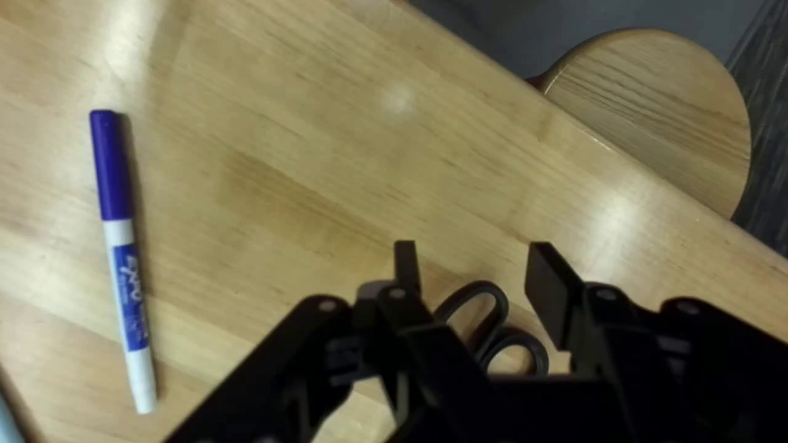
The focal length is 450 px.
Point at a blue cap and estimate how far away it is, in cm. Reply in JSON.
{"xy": [105, 120], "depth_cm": 19.2}
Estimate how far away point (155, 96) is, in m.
0.199
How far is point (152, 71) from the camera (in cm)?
19.8
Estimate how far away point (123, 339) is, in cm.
20.5
